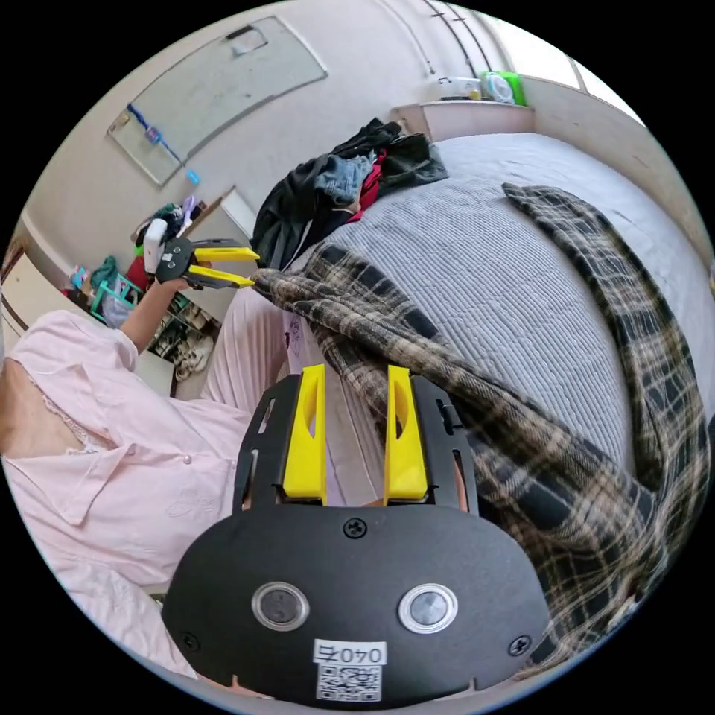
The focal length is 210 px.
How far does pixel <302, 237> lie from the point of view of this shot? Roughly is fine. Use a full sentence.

The range from the camera to pixel <302, 237> is 48 cm.

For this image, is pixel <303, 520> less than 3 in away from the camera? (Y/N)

Y

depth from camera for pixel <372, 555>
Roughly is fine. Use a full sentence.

The camera sees pixel <372, 555> at a depth of 4 cm.

